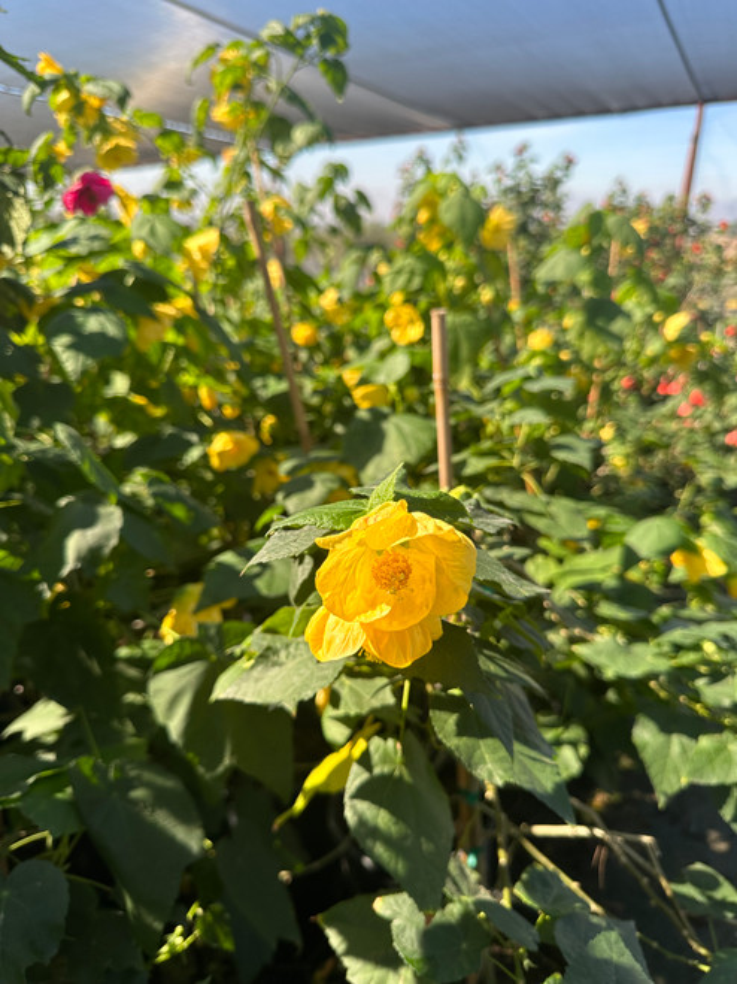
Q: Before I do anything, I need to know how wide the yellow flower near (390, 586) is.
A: I'd put it at 52 millimeters.
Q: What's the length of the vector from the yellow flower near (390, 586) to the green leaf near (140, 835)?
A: approx 226 millimeters
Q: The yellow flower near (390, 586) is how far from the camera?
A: 388 millimeters or so.
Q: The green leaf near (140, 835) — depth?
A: Estimated at 521 millimeters.
